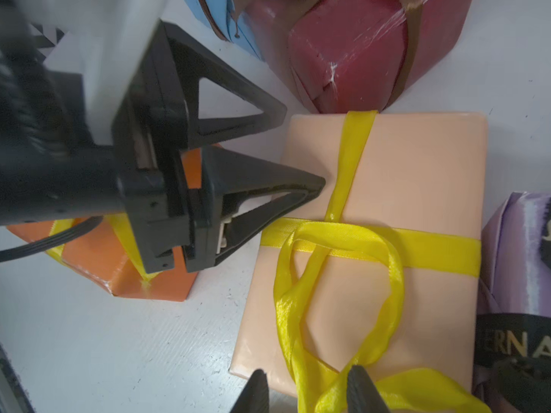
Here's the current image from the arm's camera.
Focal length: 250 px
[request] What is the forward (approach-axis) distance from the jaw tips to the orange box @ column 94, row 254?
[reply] 9.2 cm
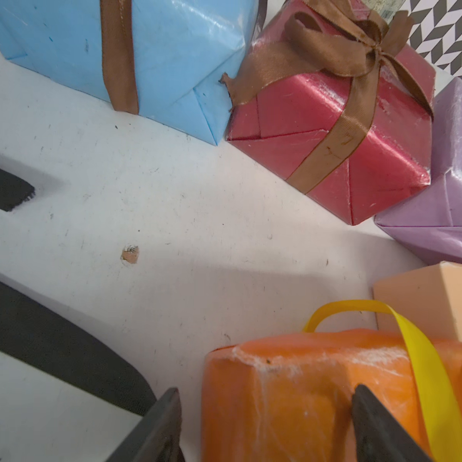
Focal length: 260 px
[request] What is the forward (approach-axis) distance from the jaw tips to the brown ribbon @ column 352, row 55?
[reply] 12.0 cm
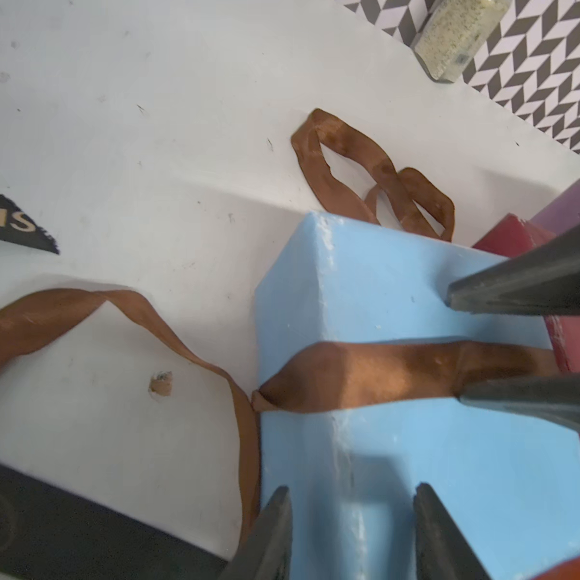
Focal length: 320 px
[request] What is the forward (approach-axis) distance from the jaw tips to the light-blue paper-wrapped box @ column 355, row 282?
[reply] 4.9 cm
